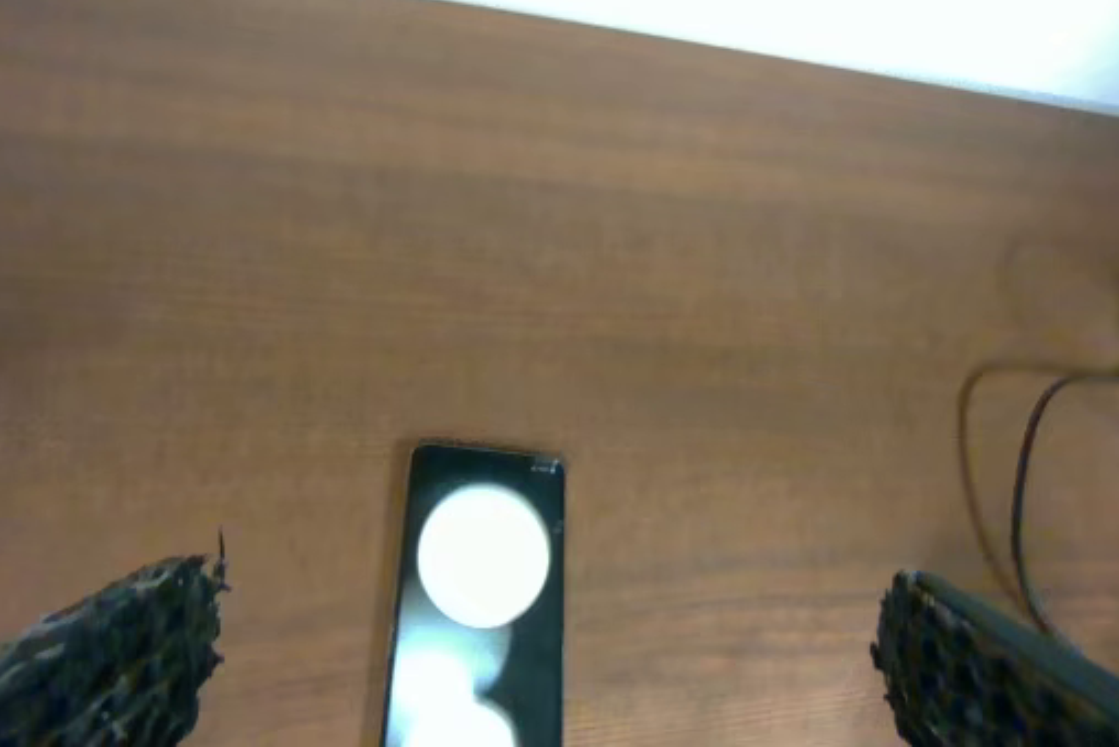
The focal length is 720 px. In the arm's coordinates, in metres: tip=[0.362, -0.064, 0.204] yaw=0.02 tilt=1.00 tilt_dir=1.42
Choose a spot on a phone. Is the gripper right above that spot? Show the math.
Phone: at (479, 602)
Going straight down, the gripper lands at: (414, 706)
Offset right in the image ~ 0.023 m
Offset up in the image ~ 0.039 m
Image right, in the arm's axes = (cos(yaw), sin(yaw)) = (cos(0.02), sin(0.02)) = (1.000, 0.020)
Image up, in the arm's axes = (-sin(yaw), cos(yaw)) = (-0.020, 1.000)
Move = offset right * image right + offset up * image up = 0.023 * (1.000, 0.020) + 0.039 * (-0.020, 1.000) = (0.022, 0.039) m
New position = tip + move = (0.362, -0.064) + (0.022, 0.039) = (0.384, -0.025) m
Distance to move = sqrt(0.022**2 + 0.039**2) = 0.045 m
Lined up (within 0.02 m)? 0.045 >= 0.02, so no
